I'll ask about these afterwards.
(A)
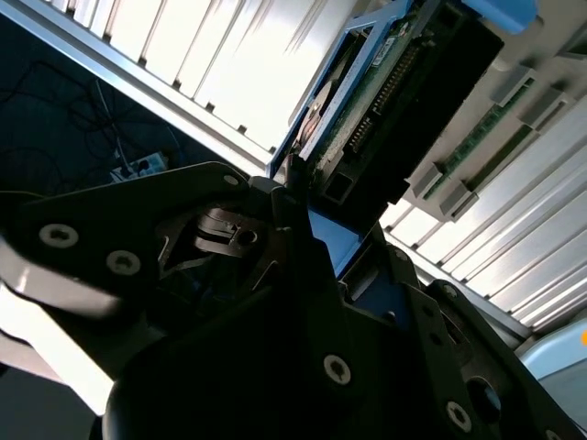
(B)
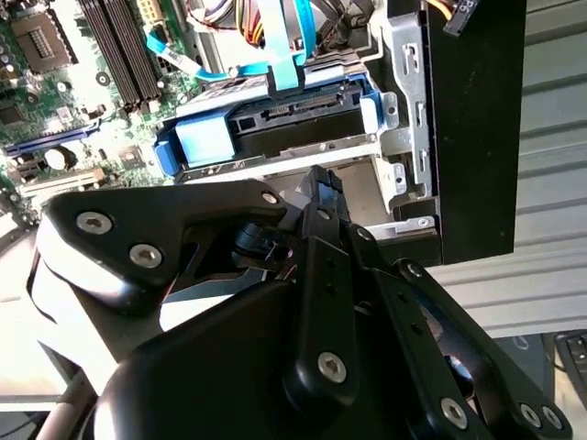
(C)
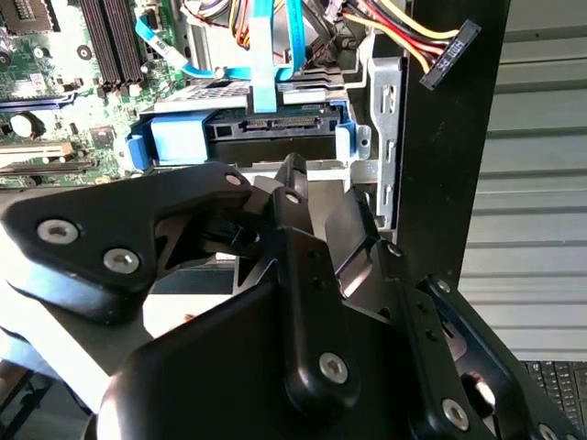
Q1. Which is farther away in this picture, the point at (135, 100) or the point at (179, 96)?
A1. point at (135, 100)

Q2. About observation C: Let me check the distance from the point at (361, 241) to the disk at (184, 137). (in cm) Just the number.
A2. 10.7

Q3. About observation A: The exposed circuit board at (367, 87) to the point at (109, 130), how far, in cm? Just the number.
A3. 138.6

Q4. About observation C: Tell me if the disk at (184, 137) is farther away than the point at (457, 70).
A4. yes

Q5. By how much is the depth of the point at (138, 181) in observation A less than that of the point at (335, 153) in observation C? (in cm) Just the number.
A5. 9.0

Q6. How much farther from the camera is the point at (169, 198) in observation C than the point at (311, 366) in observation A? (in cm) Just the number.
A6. 2.7

